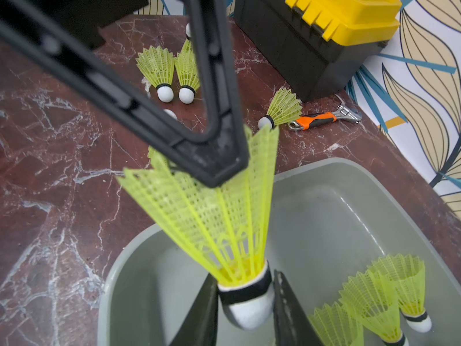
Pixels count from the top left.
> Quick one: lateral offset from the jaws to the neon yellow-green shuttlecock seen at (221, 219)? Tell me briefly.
About 0.9 centimeters to the left, I think.
